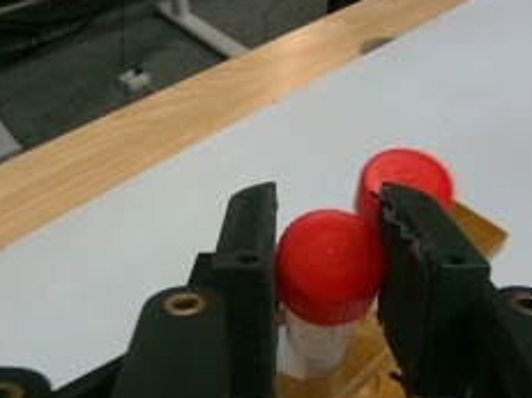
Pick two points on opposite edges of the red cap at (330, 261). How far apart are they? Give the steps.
Actual span ≈ 2.0 cm
Endpoints: (330, 210), (330, 325)
Span in pixels = 325 - 210 = 115 px
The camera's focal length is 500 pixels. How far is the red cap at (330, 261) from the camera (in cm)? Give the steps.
Depth = focal length * actual span / span in pixels = 500 * 2.0 / 115 = 8.7 cm
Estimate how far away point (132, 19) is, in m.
1.806
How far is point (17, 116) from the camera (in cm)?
141.2
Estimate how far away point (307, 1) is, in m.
1.914
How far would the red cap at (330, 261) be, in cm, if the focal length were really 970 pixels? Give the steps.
Depth = focal length * actual span / span in pixels = 970 * 2.0 / 115 = 16.9 cm
